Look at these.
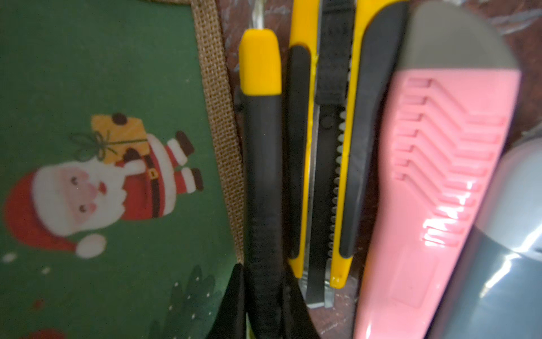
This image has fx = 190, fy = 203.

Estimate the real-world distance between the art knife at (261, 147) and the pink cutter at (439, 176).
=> 6.2 cm
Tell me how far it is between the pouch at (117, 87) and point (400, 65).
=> 10.5 cm
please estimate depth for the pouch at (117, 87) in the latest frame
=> 7.5 cm
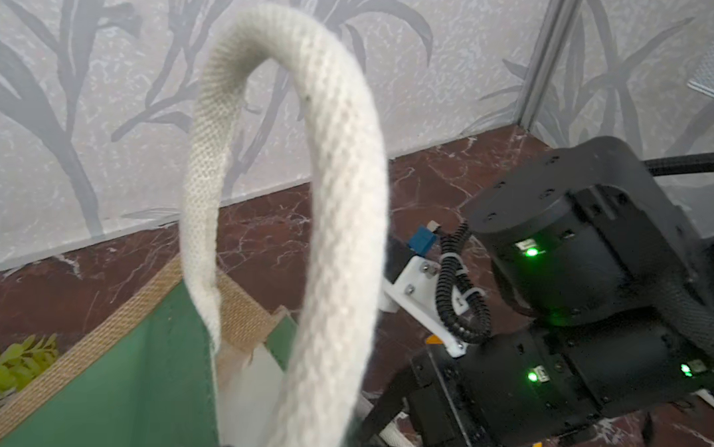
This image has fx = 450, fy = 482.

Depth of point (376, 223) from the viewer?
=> 6.3 cm
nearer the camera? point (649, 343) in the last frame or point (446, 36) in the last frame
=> point (649, 343) in the last frame
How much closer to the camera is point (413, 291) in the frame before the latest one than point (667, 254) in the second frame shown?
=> 12.7 cm
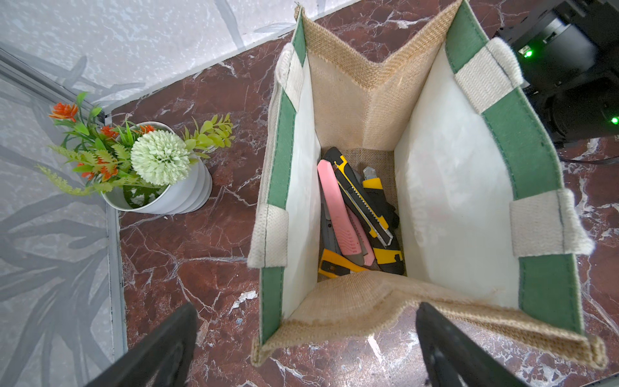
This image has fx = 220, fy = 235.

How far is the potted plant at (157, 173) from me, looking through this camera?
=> 25.8 cm
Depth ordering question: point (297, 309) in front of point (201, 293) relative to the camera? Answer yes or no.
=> yes
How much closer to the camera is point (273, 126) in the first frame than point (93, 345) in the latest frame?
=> 32.3 cm
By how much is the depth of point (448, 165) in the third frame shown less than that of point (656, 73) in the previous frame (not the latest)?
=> 55.6 cm
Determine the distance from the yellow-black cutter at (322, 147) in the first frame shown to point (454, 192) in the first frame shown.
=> 4.6 cm
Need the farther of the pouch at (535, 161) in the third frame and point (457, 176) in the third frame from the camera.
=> point (457, 176) in the third frame
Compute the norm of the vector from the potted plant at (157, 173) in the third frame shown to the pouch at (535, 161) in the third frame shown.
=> 35.4 cm
